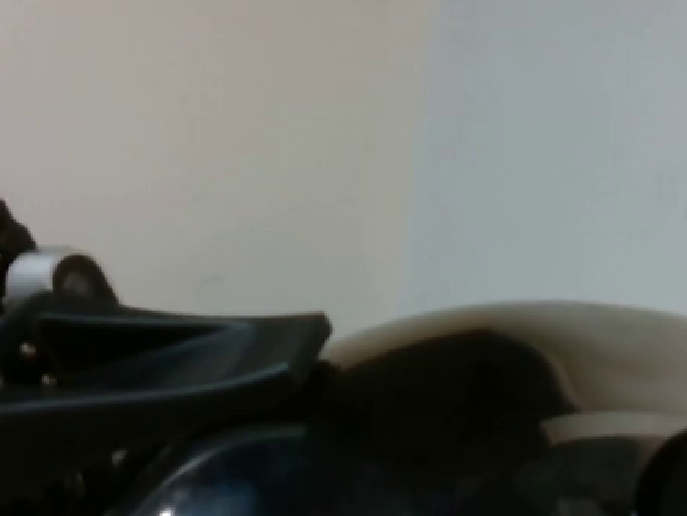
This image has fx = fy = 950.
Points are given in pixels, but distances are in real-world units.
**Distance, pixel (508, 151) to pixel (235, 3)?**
That's roughly 383 mm.

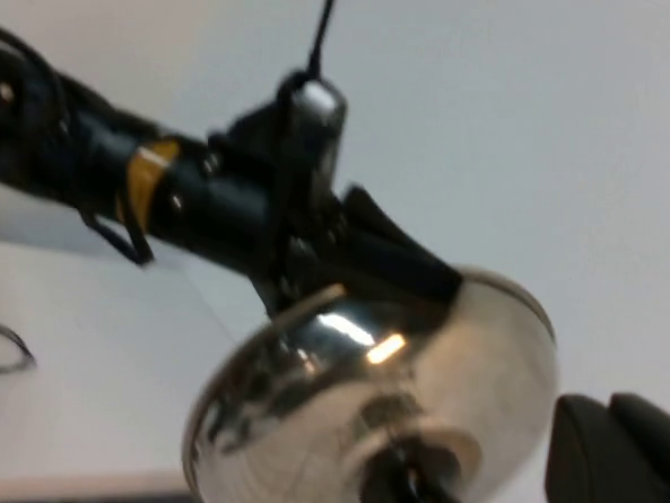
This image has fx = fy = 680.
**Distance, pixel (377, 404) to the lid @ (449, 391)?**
That's roughly 31 mm.

